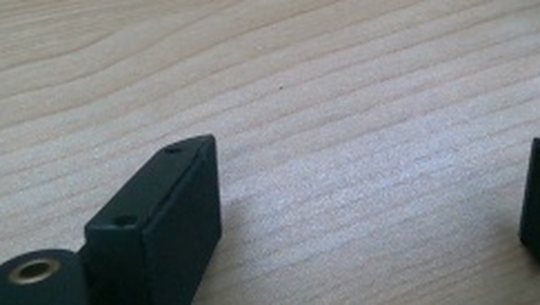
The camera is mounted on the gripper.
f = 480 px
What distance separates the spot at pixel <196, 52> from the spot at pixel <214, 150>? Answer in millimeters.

51 millimeters.

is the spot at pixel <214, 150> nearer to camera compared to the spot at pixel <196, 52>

Yep.

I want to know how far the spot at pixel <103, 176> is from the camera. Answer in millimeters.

119 millimeters.

